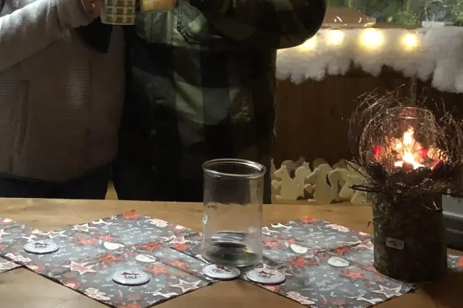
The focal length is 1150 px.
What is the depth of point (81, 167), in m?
2.058
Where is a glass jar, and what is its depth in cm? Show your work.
Location: (233, 212)
Edge pixels: (231, 265), (234, 158)
Apparent span = sqrt((234 - 231)^2 + (265 - 158)^2) = 107 px
True span ≈ 15.3 cm
Depth = focal length * true span / apparent span = 1150 * 15.3 / 107 = 164.4 cm
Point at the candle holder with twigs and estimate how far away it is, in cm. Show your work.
Location: (409, 179)
Edge pixels: (401, 94), (417, 281)
Apparent span = sqrt((417 - 401)^2 + (281 - 94)^2) = 188 px
True span ≈ 25.6 cm
Depth = focal length * true span / apparent span = 1150 * 25.6 / 188 = 156.6 cm
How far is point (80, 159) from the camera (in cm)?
205.3
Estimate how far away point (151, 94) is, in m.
2.042
